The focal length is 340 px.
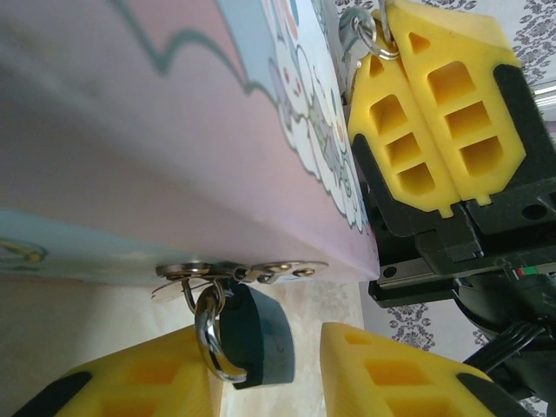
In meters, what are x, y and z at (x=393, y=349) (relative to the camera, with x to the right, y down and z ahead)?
(0.026, 0.030, 0.073)

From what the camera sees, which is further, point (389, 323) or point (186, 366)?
point (389, 323)

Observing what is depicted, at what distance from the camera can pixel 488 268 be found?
0.114m

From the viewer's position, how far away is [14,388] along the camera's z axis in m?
0.075

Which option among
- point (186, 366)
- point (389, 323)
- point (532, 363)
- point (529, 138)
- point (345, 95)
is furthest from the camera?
point (389, 323)

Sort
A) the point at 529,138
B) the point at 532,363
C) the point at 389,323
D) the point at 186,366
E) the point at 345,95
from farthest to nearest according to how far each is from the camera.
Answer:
the point at 389,323
the point at 532,363
the point at 345,95
the point at 529,138
the point at 186,366

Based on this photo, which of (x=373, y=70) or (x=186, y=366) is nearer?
(x=186, y=366)

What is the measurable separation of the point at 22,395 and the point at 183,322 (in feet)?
0.201

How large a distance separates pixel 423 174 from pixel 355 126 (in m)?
0.027

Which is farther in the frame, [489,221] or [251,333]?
[489,221]

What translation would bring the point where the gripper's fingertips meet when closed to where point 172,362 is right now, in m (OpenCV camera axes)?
(-0.022, -0.003, -0.023)

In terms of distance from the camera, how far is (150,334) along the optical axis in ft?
0.380

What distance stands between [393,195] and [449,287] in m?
0.044

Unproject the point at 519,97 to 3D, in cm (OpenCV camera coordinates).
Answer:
(6.4, -3.0, 8.8)

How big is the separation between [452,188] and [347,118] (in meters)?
0.040

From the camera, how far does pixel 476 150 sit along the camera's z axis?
0.337ft

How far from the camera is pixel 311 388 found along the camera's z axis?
0.859 ft

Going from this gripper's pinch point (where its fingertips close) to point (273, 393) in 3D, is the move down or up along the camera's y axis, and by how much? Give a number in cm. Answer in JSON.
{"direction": "down", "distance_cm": 7.1}

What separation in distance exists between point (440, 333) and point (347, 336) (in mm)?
604

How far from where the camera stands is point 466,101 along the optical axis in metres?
0.094

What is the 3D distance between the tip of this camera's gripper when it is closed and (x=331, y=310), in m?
0.290

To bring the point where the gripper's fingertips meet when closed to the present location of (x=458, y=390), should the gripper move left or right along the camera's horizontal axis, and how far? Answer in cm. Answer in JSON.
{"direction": "right", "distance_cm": 3.1}

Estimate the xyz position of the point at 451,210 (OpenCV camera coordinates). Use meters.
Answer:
(0.057, 0.000, 0.108)

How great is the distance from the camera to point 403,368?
0.071 meters

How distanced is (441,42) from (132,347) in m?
0.108

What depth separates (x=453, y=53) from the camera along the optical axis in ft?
0.299

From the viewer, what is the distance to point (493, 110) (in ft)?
0.301
